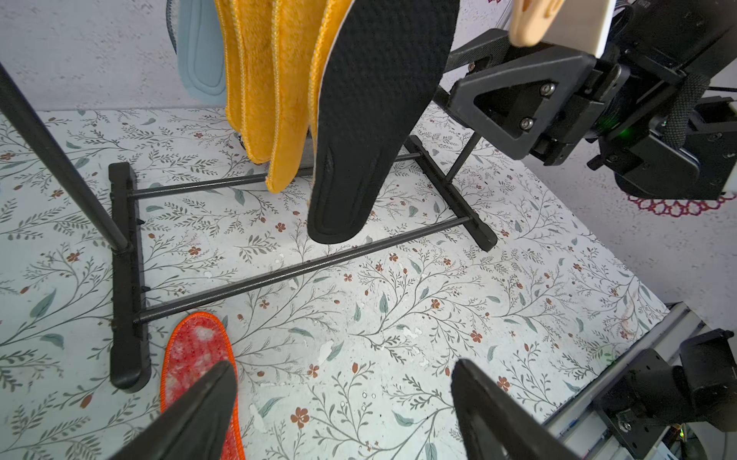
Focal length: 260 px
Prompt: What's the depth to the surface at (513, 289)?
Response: It's roughly 46.7 cm from the lens.

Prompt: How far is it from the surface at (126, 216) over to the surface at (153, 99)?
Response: 32.2 cm or so.

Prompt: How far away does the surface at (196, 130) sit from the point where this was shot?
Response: Approximately 50.3 cm.

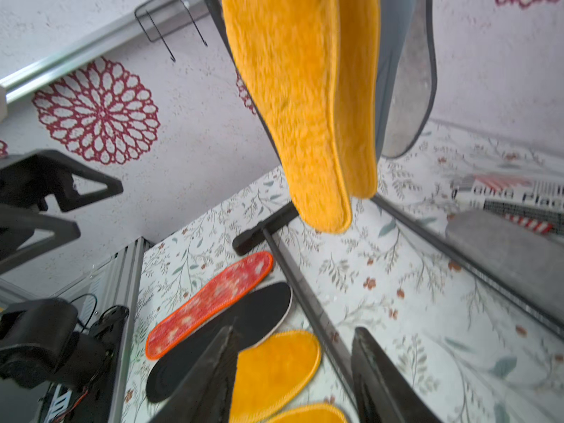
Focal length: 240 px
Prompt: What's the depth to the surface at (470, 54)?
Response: It's roughly 40.5 cm from the lens.

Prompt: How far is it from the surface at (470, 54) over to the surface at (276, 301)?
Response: 52.4 cm or so.

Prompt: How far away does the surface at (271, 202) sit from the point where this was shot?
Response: Approximately 53.3 cm.

